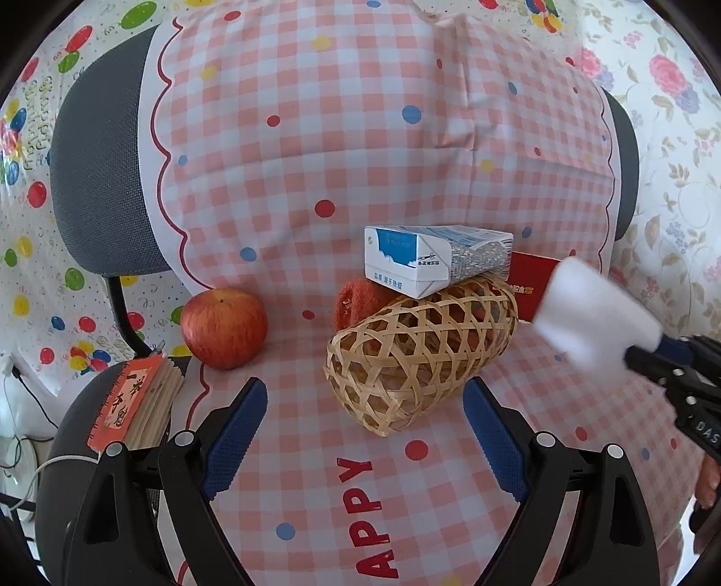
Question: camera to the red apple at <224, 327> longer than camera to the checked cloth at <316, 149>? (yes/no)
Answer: yes

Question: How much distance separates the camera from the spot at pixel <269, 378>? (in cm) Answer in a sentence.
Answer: From the viewpoint of this photo, the spot at pixel <269, 378> is 22 centimetres away.

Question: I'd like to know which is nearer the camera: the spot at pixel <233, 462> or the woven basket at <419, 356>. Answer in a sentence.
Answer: Of the spot at pixel <233, 462> and the woven basket at <419, 356>, the camera is closer to the spot at pixel <233, 462>.

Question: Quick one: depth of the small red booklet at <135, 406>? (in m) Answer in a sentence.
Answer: Looking through the camera, the small red booklet at <135, 406> is about 0.15 metres away.

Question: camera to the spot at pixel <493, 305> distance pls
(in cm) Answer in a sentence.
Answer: From the lens, the spot at pixel <493, 305> is about 18 centimetres away.

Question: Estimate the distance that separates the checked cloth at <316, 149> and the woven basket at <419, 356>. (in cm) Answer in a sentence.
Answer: The segment joining the checked cloth at <316, 149> and the woven basket at <419, 356> has a length of 16 centimetres.

